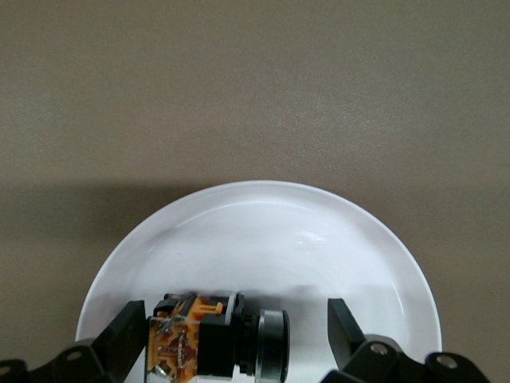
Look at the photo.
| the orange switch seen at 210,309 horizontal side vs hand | Left |
